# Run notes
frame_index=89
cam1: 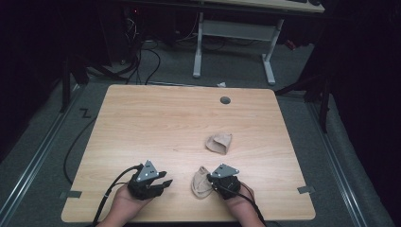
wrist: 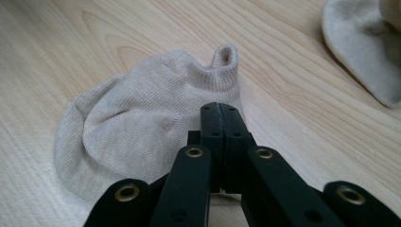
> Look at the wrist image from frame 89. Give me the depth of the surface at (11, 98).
11.2 centimeters
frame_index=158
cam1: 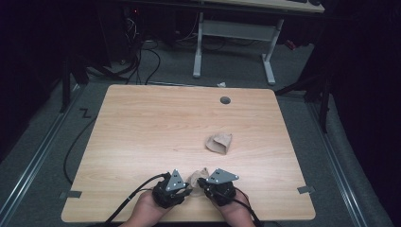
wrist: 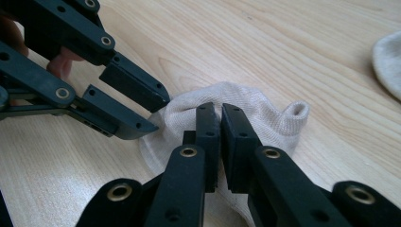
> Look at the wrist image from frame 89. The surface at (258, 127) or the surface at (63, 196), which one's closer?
the surface at (63, 196)
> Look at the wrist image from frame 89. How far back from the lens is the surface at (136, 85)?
9.3 centimeters
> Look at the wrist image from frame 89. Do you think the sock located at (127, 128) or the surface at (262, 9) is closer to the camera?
the sock located at (127, 128)
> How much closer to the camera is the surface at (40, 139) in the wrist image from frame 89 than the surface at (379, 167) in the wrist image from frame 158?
2.2 centimeters
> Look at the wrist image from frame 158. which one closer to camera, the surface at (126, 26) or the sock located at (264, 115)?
the sock located at (264, 115)
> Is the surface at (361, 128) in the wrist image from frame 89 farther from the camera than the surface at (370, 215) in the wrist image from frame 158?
yes
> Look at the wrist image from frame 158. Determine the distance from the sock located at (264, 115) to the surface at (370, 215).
6.3 centimeters
